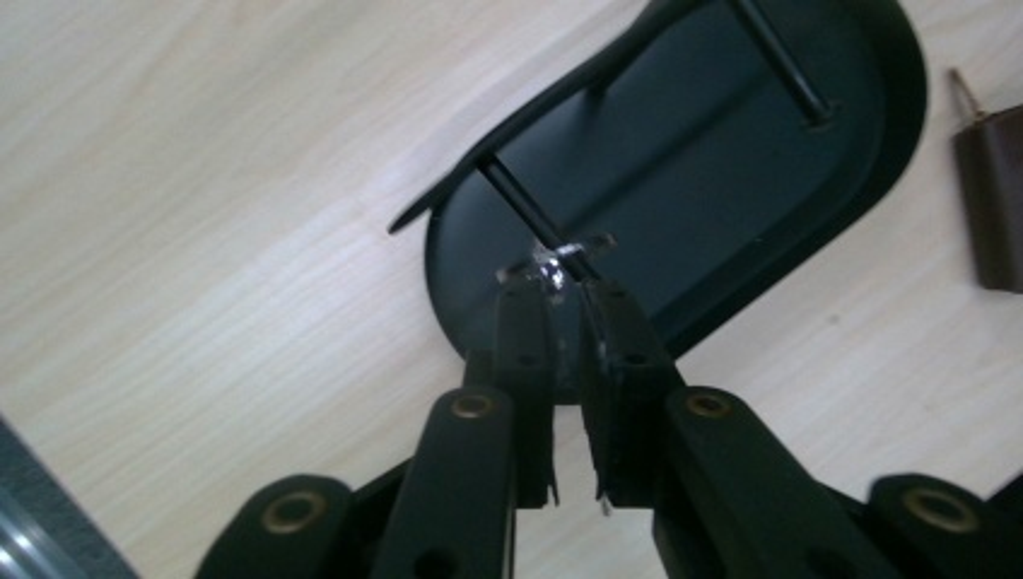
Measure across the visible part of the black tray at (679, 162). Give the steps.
Physical size: about 16.4 cm
Edges: (589, 61), (762, 291)
Size in pixels = sqrt((762 - 589)^2 + (291 - 61)^2) = 288 px
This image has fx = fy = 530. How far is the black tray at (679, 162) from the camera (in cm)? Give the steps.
Depth = focal length * physical size / size in pixels = 530 * 16.4 / 288 = 30.2 cm
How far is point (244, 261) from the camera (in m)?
0.288
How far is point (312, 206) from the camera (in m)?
0.289
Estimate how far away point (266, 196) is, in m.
0.287
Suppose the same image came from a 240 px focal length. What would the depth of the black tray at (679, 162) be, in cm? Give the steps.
Depth = focal length * physical size / size in pixels = 240 * 16.4 / 288 = 13.7 cm
